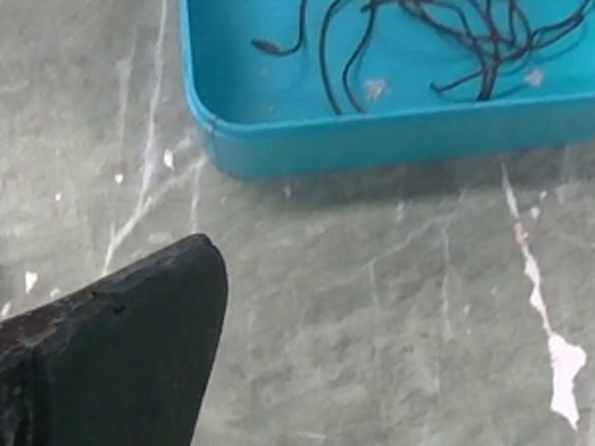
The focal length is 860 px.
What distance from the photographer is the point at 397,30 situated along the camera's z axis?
377 millimetres

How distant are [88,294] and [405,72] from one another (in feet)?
0.89

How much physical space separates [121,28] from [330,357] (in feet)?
0.53

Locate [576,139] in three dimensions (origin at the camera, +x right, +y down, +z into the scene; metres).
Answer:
(0.123, -0.036, 0.364)

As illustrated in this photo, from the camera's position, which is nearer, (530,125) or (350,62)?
(530,125)

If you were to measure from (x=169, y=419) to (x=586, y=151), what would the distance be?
28.2cm

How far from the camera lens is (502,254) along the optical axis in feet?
1.18

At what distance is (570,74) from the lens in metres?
0.37

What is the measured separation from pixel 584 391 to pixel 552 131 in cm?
11.0

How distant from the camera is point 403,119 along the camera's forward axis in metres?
0.31

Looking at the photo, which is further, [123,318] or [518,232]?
[518,232]

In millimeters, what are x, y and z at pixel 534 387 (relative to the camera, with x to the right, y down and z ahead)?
(97, 69, 348)

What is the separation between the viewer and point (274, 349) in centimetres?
35.1

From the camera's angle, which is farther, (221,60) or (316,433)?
(221,60)

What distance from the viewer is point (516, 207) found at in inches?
14.31

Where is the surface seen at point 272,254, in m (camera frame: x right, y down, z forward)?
(-0.008, 0.012, 0.359)

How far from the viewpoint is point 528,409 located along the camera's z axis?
346 millimetres

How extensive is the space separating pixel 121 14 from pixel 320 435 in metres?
0.19

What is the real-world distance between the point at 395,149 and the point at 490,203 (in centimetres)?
5.1

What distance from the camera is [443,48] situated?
37.5 cm

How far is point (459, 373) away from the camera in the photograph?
0.35 m

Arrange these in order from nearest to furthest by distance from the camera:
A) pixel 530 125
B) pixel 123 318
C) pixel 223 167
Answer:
pixel 123 318 < pixel 530 125 < pixel 223 167

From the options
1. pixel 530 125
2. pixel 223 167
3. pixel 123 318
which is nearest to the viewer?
pixel 123 318
